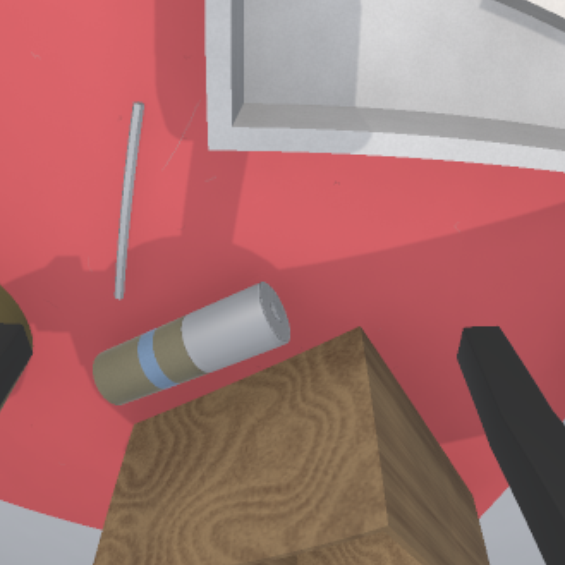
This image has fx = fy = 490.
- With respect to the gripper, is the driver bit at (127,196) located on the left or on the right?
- Going by the photo, left.
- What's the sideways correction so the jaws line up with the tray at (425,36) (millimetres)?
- From here, 48 millimetres right.
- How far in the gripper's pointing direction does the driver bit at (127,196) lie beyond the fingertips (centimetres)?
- The driver bit at (127,196) is 4.7 centimetres ahead.
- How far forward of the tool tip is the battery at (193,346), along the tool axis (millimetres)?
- Something like 32 millimetres.
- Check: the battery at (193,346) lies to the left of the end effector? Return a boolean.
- true
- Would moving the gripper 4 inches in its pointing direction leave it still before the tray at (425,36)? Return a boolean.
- false
